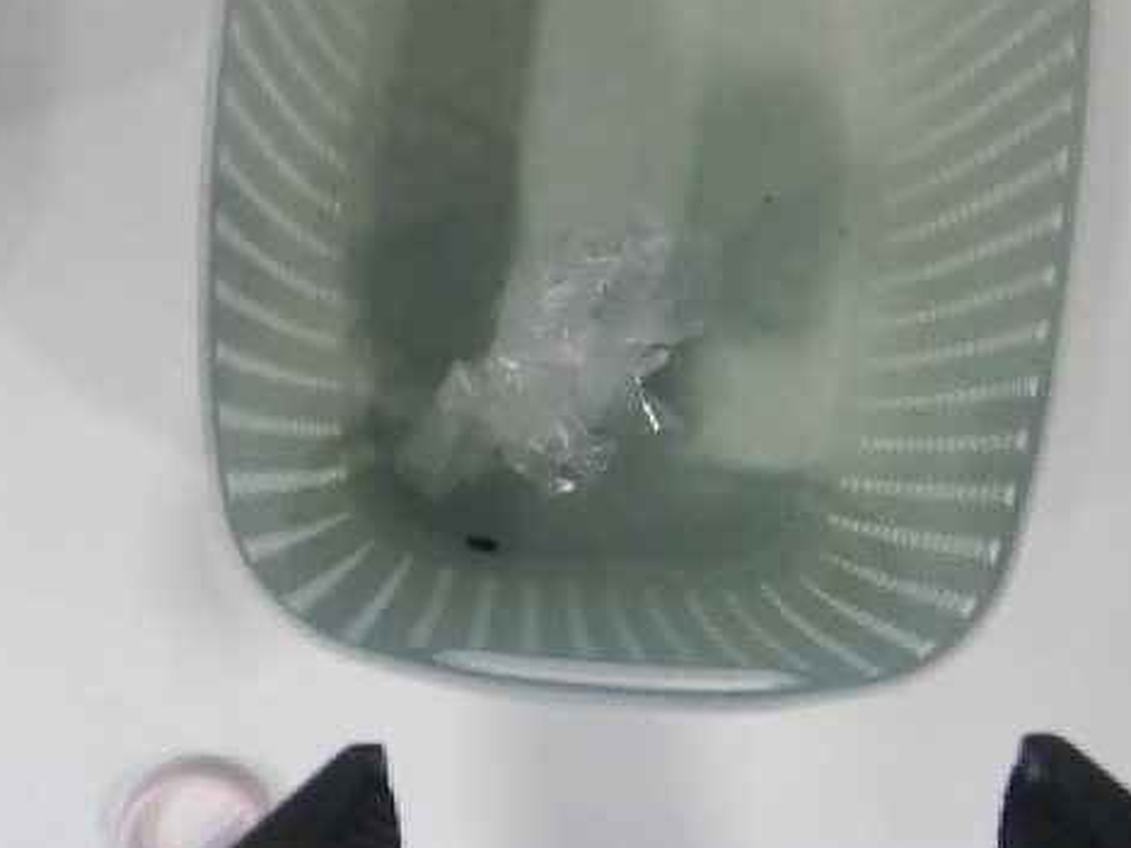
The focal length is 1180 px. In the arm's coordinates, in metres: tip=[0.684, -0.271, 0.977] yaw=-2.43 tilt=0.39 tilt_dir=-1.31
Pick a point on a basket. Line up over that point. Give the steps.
Basket: pixel (634, 670)
Where the gripper would land: (565, 585)
Gap right in the image ≈ 0.009 m
Gap up in the image ≈ -0.011 m
Image right, in the arm's axes = (cos(yaw), sin(yaw)) = (cos(-2.43), sin(-2.43)) = (-0.757, -0.653)
Image up, in the arm's axes = (-sin(yaw), cos(yaw)) = (0.653, -0.757)
Move = gap right × image right + gap up × image up = 0.009 × (-0.757, -0.653) + (-0.011) × (0.653, -0.757) = (-0.014, 0.002) m
Goal = tip + move = (0.684, -0.271) + (-0.014, 0.002) = (0.670, -0.269) m
Distance to move = √((-0.014)² + 0.002²) = 0.014 m
Already lined up (within 0.02 m)? 0.014 < 0.02, so yes
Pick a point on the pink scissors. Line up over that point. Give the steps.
Pink scissors: pixel (160, 837)
Where the gripper would land: (565, 585)
Gap right in the image ≈ -0.094 m
Gap up in the image ≈ -0.059 m
Image right, in the arm's axes = (cos(yaw), sin(yaw)) = (cos(-2.43), sin(-2.43)) = (-0.757, -0.653)
Image up, in the arm's axes = (-sin(yaw), cos(yaw)) = (0.653, -0.757)
Move = gap right × image right + gap up × image up = -0.094 × (-0.757, -0.653) + (-0.059) × (0.653, -0.757) = (0.033, 0.106) m
Goal = tip + move = (0.684, -0.271) + (0.033, 0.106) = (0.717, -0.165) m
Distance to move = √(0.033² + 0.106²) = 0.111 m
Already lined up (within 0.02 m)? 0.111 ≥ 0.02, so no
